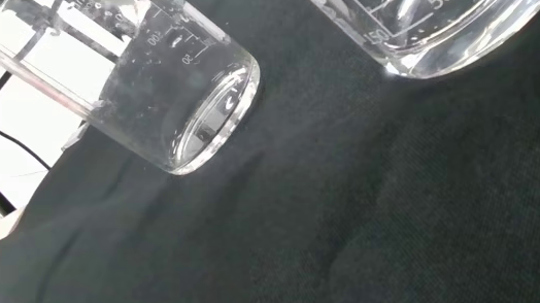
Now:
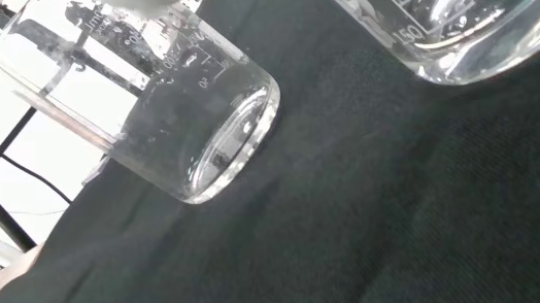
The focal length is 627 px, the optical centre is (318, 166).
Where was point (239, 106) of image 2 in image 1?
[221, 83]
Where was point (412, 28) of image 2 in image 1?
[380, 31]
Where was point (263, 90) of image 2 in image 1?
[243, 68]
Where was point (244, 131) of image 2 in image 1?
[226, 107]
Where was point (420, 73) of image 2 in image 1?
[388, 67]
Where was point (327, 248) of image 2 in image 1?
[303, 220]
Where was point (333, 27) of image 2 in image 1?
[310, 11]
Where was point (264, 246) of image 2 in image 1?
[247, 216]
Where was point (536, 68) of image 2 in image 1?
[484, 69]
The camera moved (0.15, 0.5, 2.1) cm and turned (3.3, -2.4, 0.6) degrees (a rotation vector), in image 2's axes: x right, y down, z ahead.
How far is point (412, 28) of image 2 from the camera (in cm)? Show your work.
Match in image 1: (380, 31)
Lens distortion: small
Without the rotation = (380, 31) rotated by (-3.3, 2.4, -0.6) degrees = (405, 67)
Disparity in y = 67 - 28 = 39 px
Pixels from centre = 67 - 166 = -99 px
Depth = (focal length * move down - pixels from centre * move ahead) / disparity = (627 * 0.5 - (-99) * 2.1) / 39 = (313.5 - (-207.9)) / 39 = 521.4 / 39 = 13.4 cm
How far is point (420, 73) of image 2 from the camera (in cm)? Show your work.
Match in image 1: (388, 67)
Lens distortion: small
Without the rotation = (388, 67) rotated by (-3.3, 2.4, -0.6) degrees = (413, 102)
Disparity in y = 102 - 73 = 29 px
Pixels from centre = 102 - 166 = -64 px
Depth = (focal length * move down - pixels from centre * move ahead) / disparity = (627 * 0.5 - (-64) * 2.1) / 29 = (313.5 - (-134.4)) / 29 = 447.9 / 29 = 15.4 cm
